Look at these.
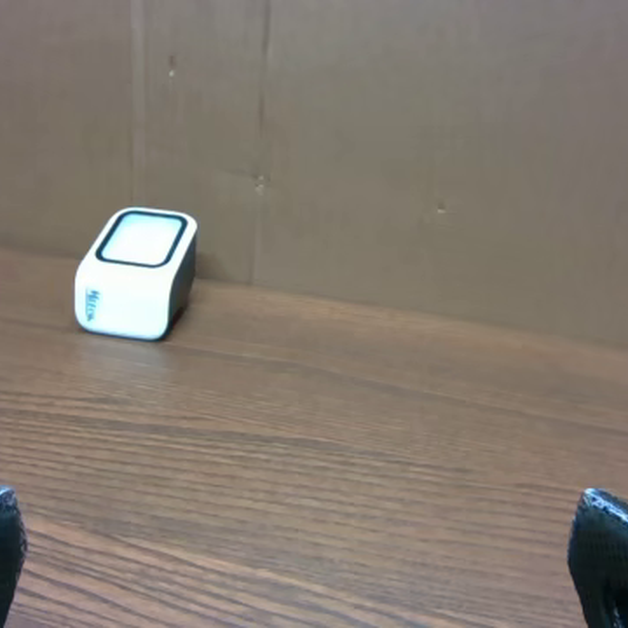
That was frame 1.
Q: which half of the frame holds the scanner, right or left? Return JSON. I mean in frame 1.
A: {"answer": "left"}
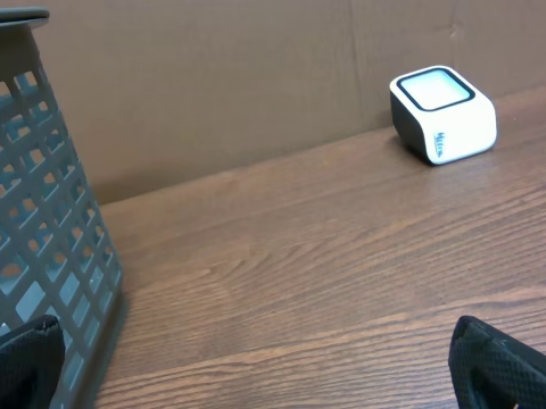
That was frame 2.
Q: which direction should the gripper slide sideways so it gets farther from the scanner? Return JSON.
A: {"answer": "left"}
